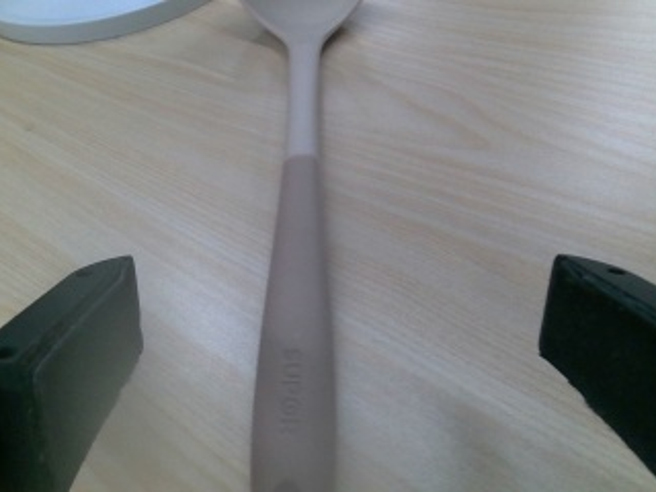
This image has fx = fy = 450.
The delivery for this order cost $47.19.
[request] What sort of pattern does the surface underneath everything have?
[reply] Light wood grain
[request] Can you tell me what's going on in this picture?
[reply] A long spoon-like utensil with a two-tone handle lies on a light wooden surface between two dark gripper fingers, with part of a pale rounded object at the top left.
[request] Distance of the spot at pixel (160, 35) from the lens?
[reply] About 26.1cm
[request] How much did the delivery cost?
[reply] $47.19
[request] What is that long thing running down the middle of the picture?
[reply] It's a spoon-like kitchen utensil with a long handle.
